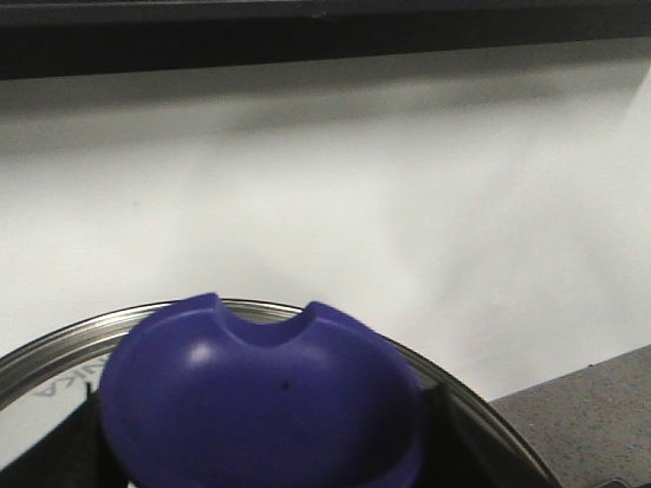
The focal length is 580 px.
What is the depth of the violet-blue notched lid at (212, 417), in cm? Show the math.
Real span ~ 5.6 cm
Edges: (100, 409), (420, 434)
Apparent span = sqrt((420 - 100)**2 + (434 - 409)**2) = 321 px
Distance from the camera = focal length * real span / apparent span = 580 * 5.6 / 321 = 10.1 cm
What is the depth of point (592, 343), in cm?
52.3
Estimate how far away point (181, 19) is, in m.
0.20
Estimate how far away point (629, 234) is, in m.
0.47
